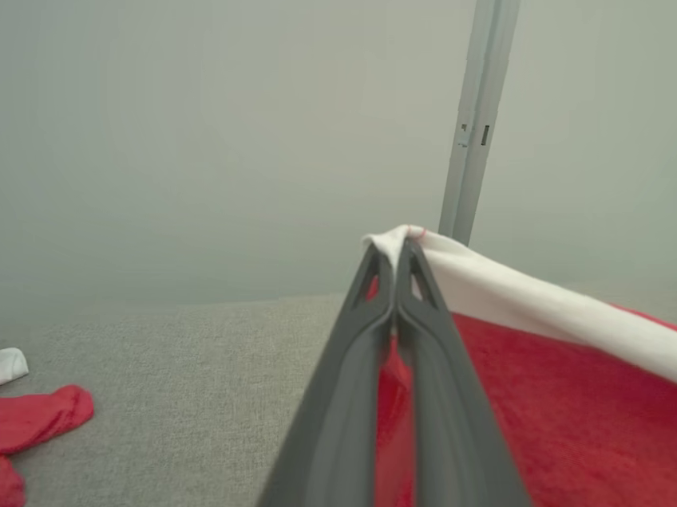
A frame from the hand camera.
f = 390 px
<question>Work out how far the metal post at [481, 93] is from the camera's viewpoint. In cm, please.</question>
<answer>About 59.0 centimeters</answer>
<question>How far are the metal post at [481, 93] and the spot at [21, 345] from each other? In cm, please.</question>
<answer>About 63.2 centimeters</answer>
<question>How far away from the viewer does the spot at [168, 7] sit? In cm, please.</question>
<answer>About 48.3 centimeters</answer>
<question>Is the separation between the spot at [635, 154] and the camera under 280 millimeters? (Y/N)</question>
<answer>N</answer>
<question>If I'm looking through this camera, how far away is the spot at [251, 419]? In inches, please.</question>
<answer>About 10.0 inches</answer>
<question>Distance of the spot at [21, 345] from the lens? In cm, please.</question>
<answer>About 32.0 centimeters</answer>
